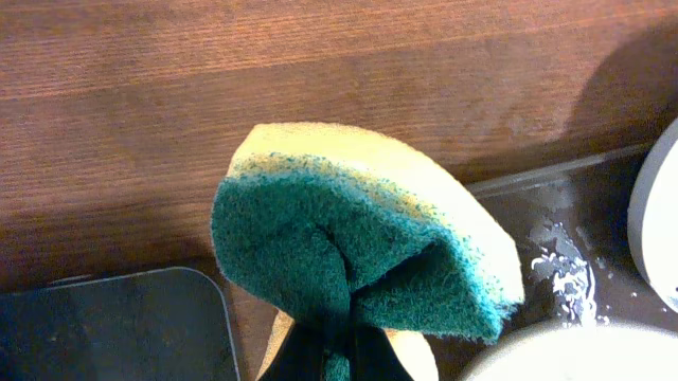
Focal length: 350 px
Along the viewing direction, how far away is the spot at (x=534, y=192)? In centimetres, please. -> Roughly 25.4 centimetres.
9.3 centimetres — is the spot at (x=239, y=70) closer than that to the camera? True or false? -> False.
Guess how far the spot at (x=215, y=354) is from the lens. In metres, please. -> Roughly 0.247 metres.
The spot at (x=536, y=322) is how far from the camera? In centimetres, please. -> Roughly 26.6 centimetres.
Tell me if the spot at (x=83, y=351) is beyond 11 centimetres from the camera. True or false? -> True.
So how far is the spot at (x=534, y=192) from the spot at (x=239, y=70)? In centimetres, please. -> Roughly 22.7 centimetres.
